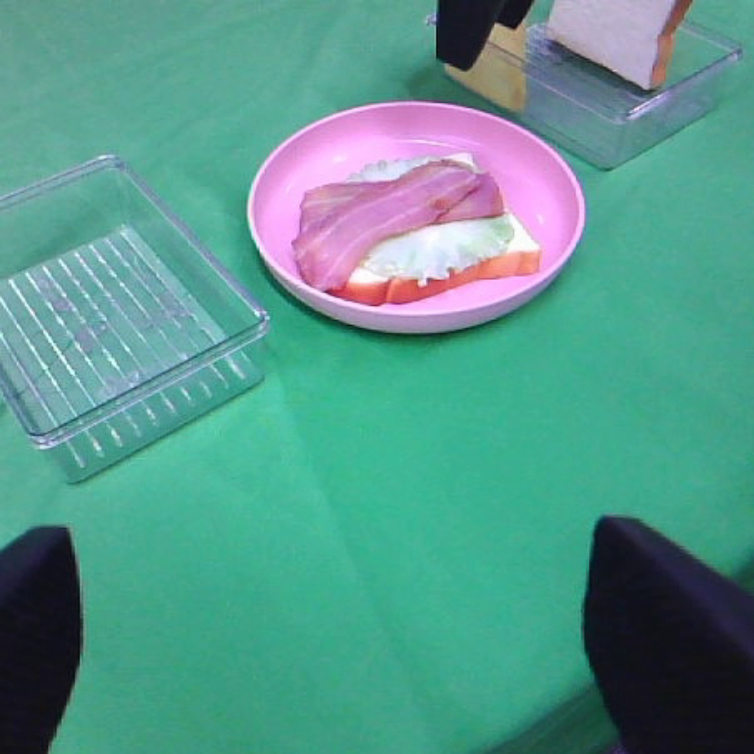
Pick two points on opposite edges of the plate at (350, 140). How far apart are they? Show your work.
True span: about 20.5 cm
Opposite edges: (248, 217), (583, 217)
Span in the image = 583 - 248 = 335 px
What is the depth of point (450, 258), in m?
0.49
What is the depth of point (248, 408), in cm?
45.1
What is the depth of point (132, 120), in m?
0.64
